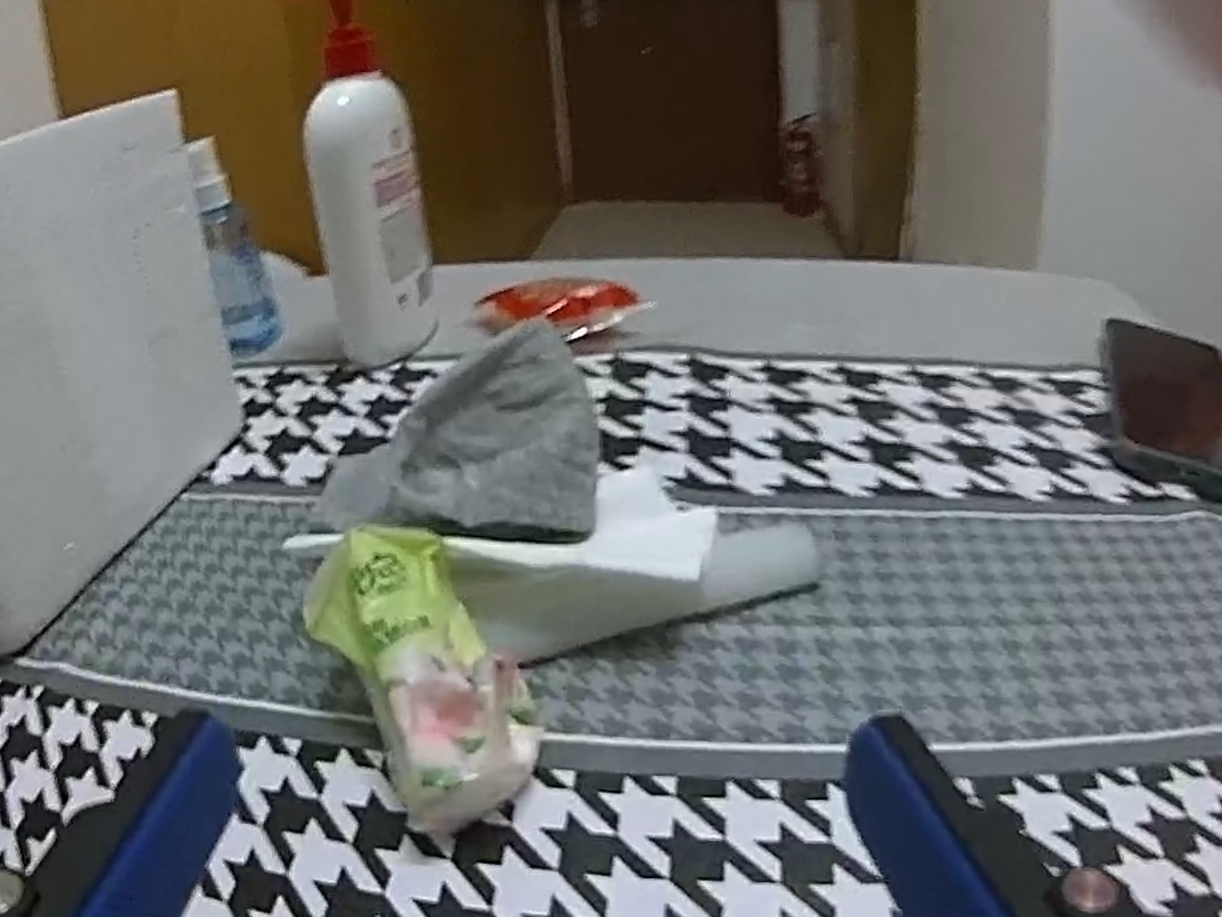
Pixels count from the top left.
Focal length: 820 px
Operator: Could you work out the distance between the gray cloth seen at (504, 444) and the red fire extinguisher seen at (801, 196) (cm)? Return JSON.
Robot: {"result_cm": 357}
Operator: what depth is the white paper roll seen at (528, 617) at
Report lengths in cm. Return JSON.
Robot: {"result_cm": 22}
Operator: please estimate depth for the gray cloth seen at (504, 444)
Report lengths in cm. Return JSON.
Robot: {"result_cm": 25}
